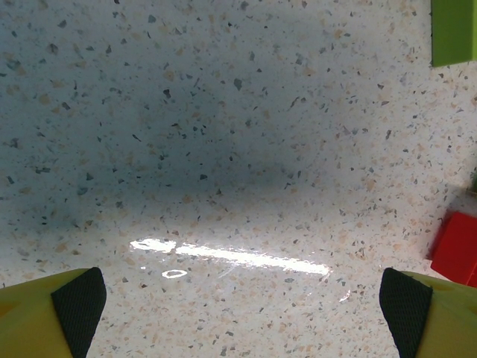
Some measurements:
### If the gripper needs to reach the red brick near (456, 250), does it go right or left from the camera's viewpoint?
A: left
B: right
B

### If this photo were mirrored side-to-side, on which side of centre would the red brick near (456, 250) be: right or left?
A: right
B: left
B

